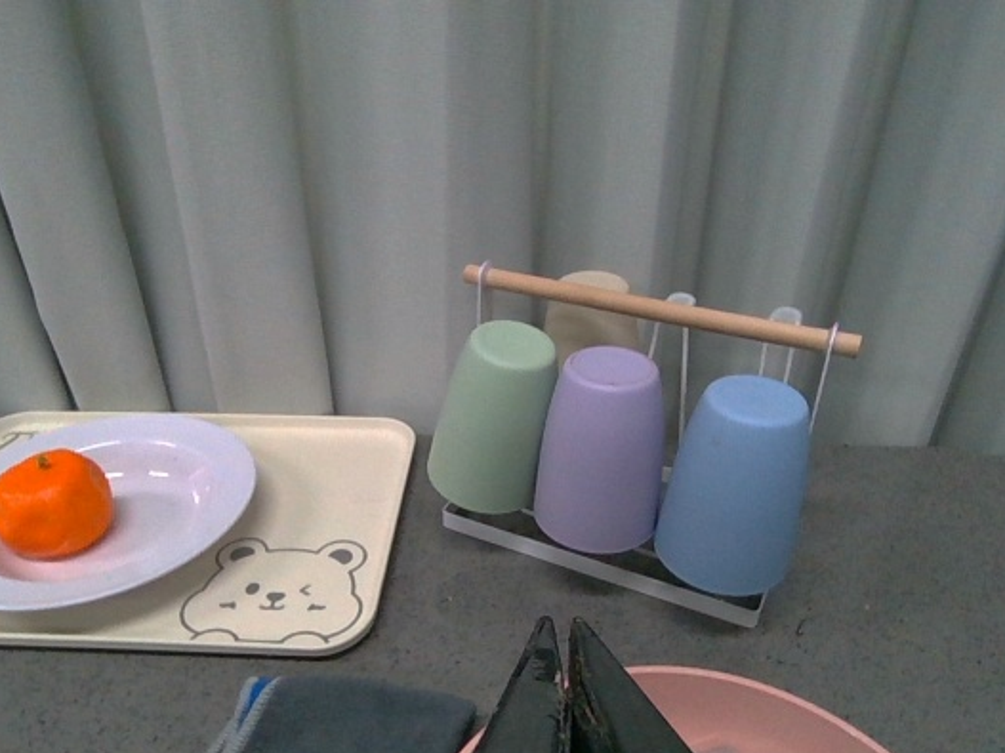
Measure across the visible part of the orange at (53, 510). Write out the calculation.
True span ≈ 7.3 cm
Edge pixels: (27, 458), (75, 554)
Span in pixels = √((75 - 27)² + (554 - 458)²) = 107 px
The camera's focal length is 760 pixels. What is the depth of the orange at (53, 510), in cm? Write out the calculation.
Depth = focal length × true span / span in pixels = 760 × 7.3 / 107 = 51.9 cm
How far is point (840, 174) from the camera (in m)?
0.552
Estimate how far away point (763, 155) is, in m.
0.568
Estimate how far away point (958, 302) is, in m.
0.595
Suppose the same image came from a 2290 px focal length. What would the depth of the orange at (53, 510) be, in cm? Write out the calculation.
Depth = focal length × true span / span in pixels = 2290 × 7.3 / 107 = 156.2 cm
